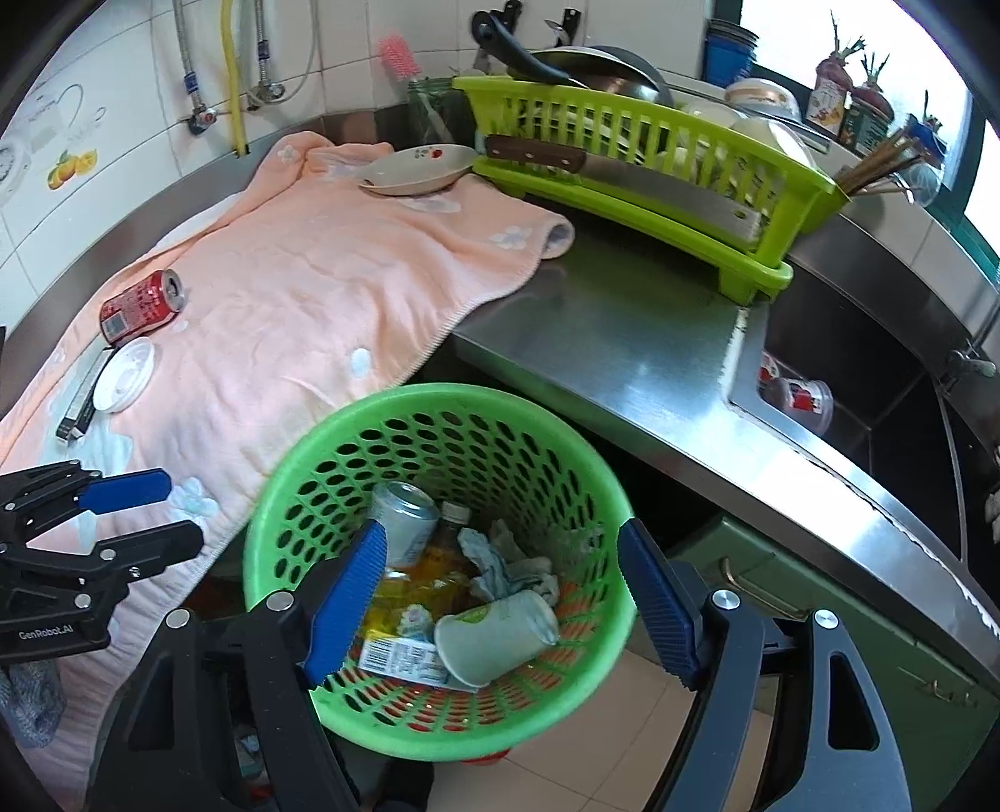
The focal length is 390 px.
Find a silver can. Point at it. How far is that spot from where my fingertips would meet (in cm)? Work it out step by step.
Where the fingertips would meet: pixel (502, 530), depth ≈ 12.9 cm
Silver can: pixel (407, 514), depth ≈ 30.8 cm
Forward = object depth − fingertip depth = 30.8 − 12.9 = 17.9 cm
Right of the fingertips ≈ -7.7 cm
Down from the fingertips ≈ 3.8 cm
Total distance = √(forward² + right² + down²) = √(17.9² + (-7.7)² + 3.8²) = 19.9 cm
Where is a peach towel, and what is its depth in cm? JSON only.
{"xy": [300, 288], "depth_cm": 32.2}
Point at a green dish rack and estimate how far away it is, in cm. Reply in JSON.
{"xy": [755, 278], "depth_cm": 28.9}
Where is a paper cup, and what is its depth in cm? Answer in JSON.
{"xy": [493, 636], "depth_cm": 26.7}
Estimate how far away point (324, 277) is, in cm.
32.9
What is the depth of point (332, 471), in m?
0.291
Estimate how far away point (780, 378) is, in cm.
45.1
